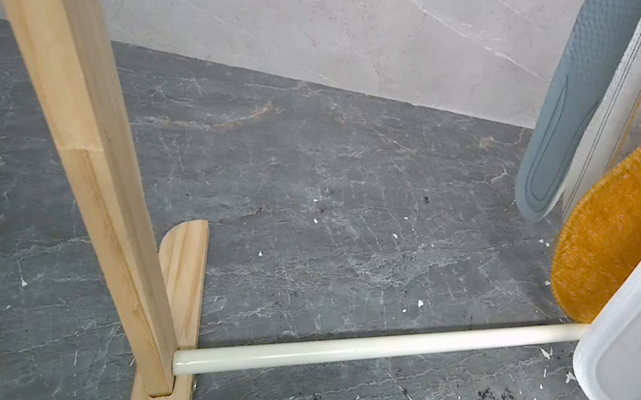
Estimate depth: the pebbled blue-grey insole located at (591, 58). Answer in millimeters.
290 mm, roughly.
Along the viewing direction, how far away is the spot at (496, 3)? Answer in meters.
Close to 0.477 m.
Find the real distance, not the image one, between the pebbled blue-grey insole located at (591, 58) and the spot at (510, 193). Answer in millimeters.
Approximately 175 mm.
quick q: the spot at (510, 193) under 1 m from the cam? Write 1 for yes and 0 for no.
1
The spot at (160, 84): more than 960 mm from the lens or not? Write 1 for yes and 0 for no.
0
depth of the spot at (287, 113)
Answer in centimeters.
That's 47.3 cm.
